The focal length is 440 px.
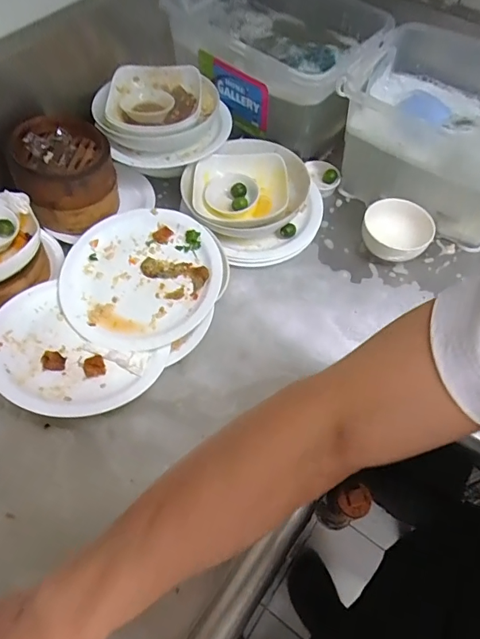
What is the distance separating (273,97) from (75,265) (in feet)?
1.413

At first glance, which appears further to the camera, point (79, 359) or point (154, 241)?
point (154, 241)

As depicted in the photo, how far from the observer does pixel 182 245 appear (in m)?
0.675

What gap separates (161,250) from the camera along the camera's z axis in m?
0.677

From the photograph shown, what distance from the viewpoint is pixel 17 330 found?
0.595 m

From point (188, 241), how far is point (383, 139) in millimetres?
345

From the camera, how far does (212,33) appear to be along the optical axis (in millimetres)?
733

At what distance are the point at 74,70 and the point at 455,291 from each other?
31.24 inches

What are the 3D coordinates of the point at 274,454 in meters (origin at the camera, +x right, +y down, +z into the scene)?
(0.023, 0.088, 0.289)

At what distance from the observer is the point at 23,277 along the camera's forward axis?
0.626 m

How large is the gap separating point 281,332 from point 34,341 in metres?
0.342

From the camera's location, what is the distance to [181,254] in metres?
0.668

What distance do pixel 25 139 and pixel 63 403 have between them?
42.2 centimetres

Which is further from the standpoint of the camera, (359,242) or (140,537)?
(359,242)

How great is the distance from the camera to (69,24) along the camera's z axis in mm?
773

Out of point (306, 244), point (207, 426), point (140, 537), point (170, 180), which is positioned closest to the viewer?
point (140, 537)

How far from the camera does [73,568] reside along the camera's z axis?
29.4 cm

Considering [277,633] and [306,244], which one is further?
[277,633]

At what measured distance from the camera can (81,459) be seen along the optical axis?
545 millimetres

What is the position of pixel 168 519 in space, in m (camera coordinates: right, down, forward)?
(-0.048, 0.135, 0.299)

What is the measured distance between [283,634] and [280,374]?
0.895 m

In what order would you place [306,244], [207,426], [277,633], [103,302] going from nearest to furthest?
[207,426], [103,302], [306,244], [277,633]

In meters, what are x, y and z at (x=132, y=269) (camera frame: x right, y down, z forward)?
(-0.161, -0.075, 0.663)
